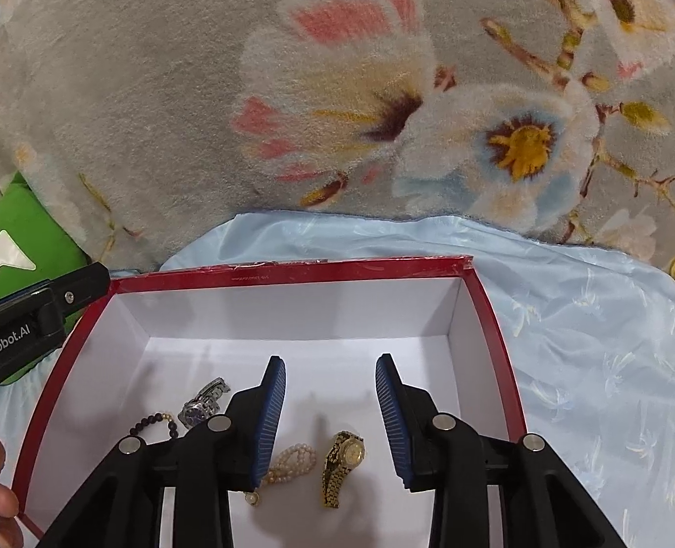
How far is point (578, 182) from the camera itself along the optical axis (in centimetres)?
24.2

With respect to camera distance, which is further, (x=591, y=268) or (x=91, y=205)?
(x=91, y=205)

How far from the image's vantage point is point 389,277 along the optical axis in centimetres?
21.6

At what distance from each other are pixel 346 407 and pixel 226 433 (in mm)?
169

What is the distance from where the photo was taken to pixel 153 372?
26.1cm

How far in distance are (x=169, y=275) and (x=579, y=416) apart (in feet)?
1.239

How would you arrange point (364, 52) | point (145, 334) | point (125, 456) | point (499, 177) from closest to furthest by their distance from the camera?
point (125, 456) < point (364, 52) < point (499, 177) < point (145, 334)

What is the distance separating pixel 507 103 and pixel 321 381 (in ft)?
0.924

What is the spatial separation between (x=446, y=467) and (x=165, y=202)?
0.360m

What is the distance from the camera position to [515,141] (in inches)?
8.70

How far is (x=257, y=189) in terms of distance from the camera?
0.300 m

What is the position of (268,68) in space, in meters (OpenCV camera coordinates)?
(-0.053, -0.163, 0.199)

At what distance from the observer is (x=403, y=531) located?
14.6cm

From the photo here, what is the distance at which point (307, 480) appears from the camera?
18.0 cm

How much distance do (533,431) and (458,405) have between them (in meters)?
0.073

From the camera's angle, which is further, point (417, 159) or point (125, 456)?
point (417, 159)

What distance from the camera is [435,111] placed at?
0.721ft

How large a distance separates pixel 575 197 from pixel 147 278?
444 millimetres

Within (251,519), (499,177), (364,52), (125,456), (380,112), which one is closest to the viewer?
(125,456)

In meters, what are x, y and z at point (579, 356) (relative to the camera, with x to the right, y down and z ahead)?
(0.227, 0.073, 0.214)

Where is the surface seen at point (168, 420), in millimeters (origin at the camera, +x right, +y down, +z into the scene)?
(-150, 128, 219)

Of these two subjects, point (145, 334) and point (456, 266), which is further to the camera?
point (145, 334)

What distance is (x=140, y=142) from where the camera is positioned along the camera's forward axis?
24.7 centimetres
